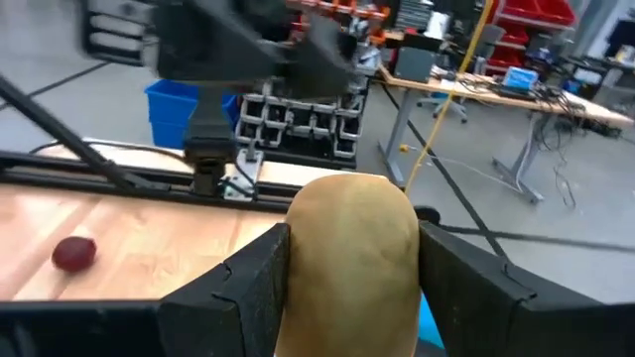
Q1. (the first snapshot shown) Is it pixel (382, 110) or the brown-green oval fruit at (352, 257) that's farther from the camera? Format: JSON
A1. {"value": "pixel (382, 110)"}

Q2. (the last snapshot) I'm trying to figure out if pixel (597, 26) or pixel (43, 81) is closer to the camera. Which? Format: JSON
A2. {"value": "pixel (43, 81)"}

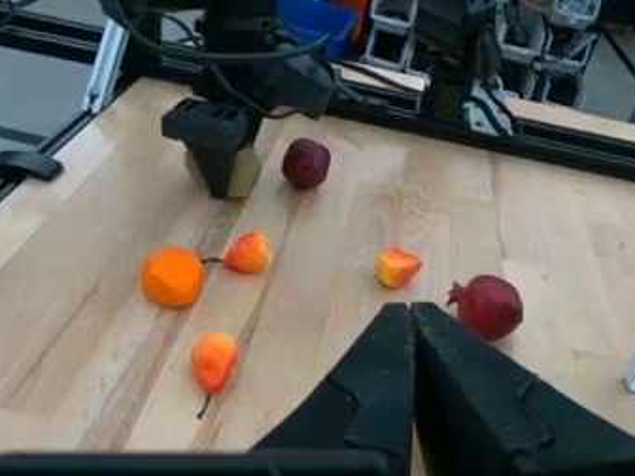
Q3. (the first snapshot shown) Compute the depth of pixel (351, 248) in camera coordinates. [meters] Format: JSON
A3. {"value_m": 0.09}

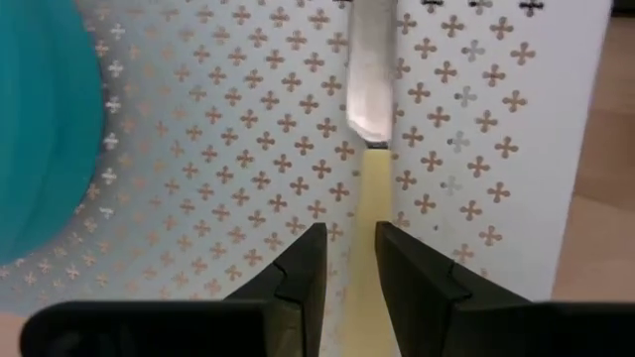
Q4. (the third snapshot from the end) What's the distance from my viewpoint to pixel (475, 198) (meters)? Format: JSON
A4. {"value_m": 2.40}

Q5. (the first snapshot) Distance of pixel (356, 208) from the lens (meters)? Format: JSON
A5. {"value_m": 0.09}

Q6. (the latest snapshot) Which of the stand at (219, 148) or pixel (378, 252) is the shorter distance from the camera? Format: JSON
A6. {"value": "pixel (378, 252)"}

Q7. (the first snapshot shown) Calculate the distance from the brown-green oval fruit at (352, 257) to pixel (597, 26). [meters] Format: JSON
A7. {"value_m": 5.82}

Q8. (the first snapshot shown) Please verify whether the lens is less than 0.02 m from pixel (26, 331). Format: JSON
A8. {"value": false}

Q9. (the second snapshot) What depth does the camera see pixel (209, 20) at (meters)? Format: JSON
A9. {"value_m": 0.47}

